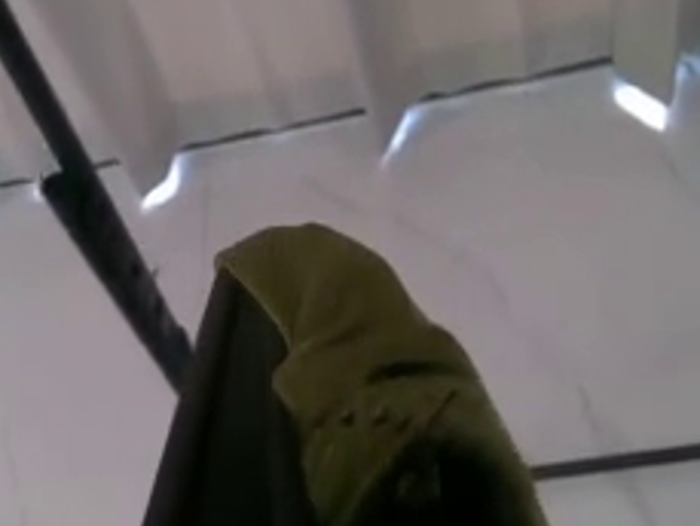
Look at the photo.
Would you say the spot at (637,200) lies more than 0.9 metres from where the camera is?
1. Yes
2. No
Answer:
1
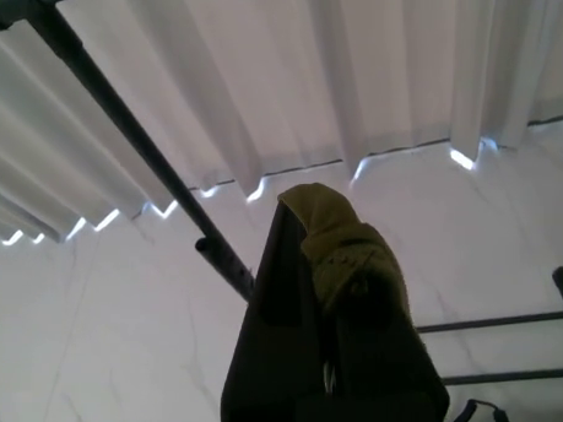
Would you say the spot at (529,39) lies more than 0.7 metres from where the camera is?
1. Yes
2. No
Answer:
1
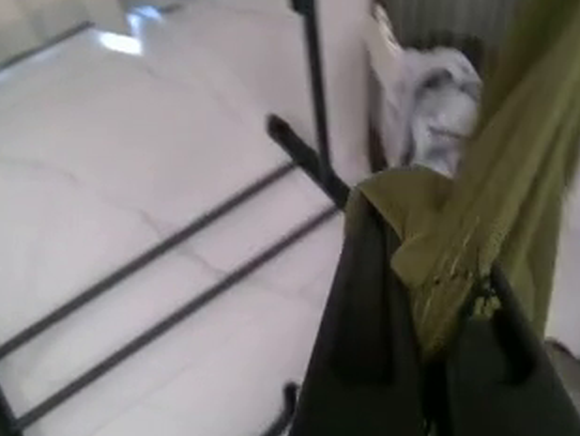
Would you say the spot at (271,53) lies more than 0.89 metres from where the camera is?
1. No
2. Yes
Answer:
2
